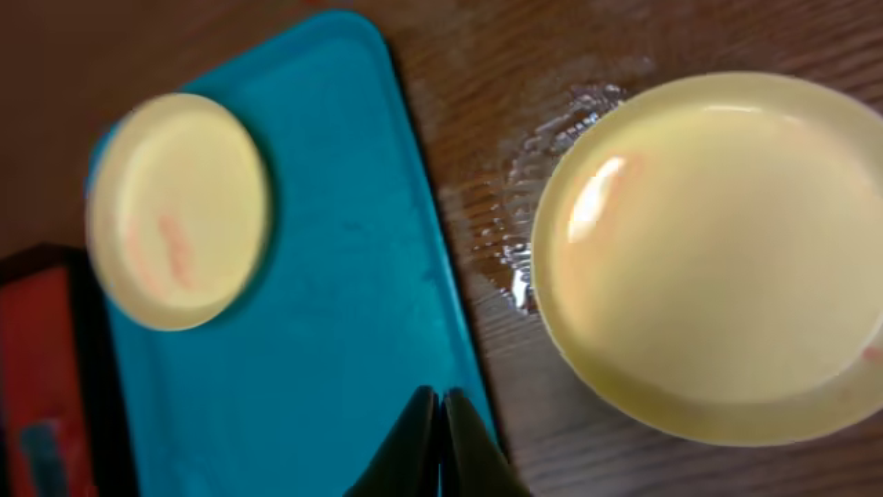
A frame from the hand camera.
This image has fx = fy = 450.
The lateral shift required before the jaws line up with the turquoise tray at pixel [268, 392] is 12.9 centimeters to the left.
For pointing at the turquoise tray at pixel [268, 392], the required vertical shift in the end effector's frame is down.
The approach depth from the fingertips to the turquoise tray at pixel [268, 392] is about 18.8 centimeters.
